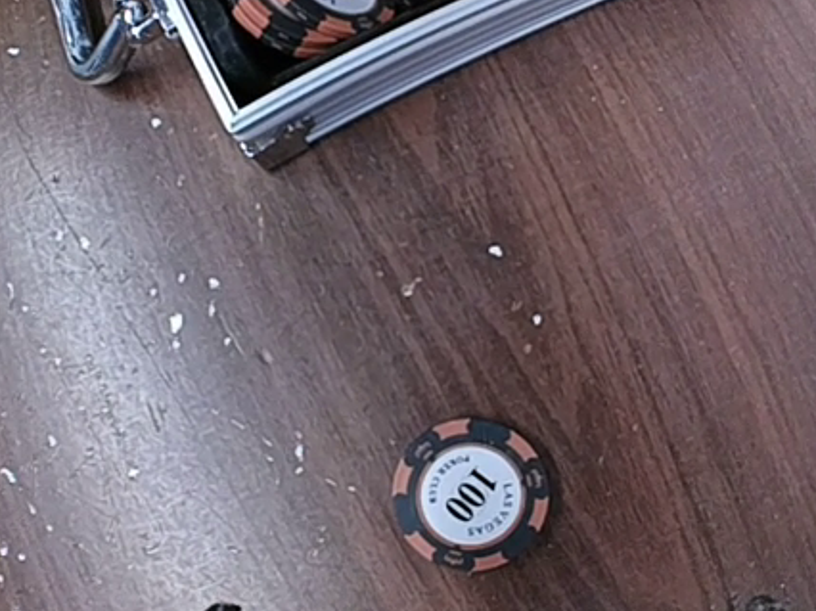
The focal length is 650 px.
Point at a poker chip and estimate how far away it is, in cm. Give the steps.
Location: (470, 483)
Endpoints: (396, 470), (545, 519)
Apparent size = sqrt((545 - 396)^2 + (519 - 470)^2) = 157 px
Actual size: about 4.0 cm
Depth = focal length * actual size / apparent size = 650 * 4.0 / 157 = 16.6 cm
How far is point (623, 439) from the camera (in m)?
0.171
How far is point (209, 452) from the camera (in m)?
0.163
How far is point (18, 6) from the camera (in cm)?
17.7
